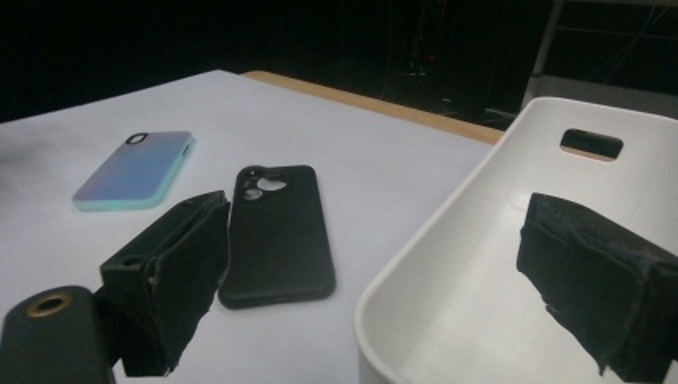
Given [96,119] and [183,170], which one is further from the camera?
[96,119]

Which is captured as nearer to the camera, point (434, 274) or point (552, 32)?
point (434, 274)

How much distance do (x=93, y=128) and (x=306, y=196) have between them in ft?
1.105

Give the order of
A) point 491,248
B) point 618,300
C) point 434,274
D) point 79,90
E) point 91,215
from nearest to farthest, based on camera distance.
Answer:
1. point 618,300
2. point 434,274
3. point 491,248
4. point 91,215
5. point 79,90

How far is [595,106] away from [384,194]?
0.586 ft

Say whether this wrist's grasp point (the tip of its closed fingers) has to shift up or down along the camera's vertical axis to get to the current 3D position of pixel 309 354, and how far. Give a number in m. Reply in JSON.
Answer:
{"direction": "down", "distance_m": 0.086}

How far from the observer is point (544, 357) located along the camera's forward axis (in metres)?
0.194

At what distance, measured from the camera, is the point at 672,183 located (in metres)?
0.226

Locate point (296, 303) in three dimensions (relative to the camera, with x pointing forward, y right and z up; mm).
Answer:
(226, -27, -73)

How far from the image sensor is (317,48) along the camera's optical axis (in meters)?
1.607

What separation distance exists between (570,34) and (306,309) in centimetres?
181.3

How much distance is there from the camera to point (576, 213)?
3.15 inches

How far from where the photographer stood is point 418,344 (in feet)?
0.649

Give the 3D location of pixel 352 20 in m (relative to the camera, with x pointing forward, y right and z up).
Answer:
(1.475, 0.061, 0.729)

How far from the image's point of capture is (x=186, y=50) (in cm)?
124.6

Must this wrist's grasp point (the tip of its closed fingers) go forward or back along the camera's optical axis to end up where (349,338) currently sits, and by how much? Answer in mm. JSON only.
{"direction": "forward", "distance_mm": 93}

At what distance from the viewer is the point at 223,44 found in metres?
1.381

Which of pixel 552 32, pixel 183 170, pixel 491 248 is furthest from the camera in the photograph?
pixel 552 32

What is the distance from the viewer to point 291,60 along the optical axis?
1.666 metres

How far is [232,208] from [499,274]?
0.214 meters

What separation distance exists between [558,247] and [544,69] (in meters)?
1.686

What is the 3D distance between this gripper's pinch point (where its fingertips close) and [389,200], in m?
0.213

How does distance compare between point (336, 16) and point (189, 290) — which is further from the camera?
point (336, 16)

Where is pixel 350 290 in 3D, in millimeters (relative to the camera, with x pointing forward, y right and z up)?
(235, 9, -67)

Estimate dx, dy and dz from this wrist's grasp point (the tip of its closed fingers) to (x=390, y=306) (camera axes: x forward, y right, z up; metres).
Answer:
(0.024, 0.012, -0.039)

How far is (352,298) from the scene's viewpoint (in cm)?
22.9

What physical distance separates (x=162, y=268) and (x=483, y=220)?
22.3 centimetres
